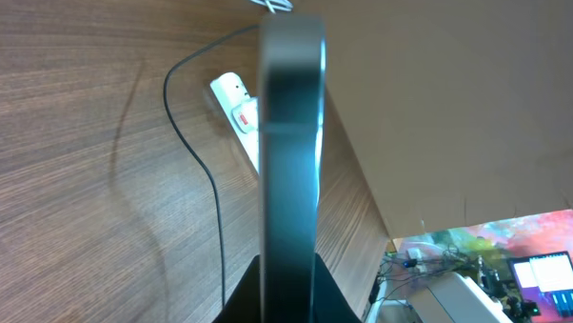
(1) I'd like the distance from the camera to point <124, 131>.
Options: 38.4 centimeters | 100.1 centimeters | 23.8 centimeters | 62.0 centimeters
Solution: 38.4 centimeters
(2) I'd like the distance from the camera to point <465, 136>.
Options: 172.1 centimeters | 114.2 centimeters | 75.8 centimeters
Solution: 75.8 centimeters
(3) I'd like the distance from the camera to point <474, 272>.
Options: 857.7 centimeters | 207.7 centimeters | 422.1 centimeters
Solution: 207.7 centimeters
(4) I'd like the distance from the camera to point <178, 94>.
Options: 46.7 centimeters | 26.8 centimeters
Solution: 46.7 centimeters
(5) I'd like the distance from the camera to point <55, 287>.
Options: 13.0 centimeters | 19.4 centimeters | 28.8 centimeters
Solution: 28.8 centimeters
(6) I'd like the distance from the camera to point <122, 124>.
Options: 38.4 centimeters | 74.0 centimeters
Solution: 38.4 centimeters
